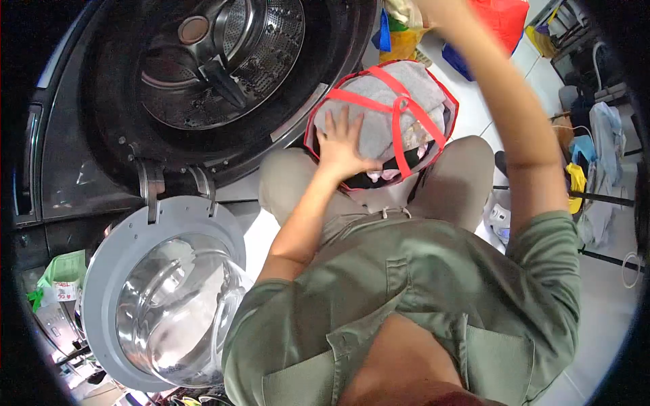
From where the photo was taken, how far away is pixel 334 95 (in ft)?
1.387

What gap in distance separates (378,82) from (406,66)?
0.330ft

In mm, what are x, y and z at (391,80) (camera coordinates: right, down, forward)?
(124, -278, 372)

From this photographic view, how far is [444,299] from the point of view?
0.589 ft

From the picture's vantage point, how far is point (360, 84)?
0.407m

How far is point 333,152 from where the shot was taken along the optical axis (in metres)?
0.401

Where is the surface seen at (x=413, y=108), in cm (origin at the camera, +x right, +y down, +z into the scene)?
(16.2, -20.6, 36.4)

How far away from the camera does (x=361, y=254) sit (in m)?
0.267

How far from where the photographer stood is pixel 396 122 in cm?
36.8

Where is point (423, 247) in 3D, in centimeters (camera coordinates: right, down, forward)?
(11.4, 4.8, 24.4)

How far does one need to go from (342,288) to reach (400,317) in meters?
0.073

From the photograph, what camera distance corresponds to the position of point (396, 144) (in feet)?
1.318

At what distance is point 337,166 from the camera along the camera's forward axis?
1.289 feet

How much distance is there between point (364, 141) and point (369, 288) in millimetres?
291

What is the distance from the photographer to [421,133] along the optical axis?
1.442 ft
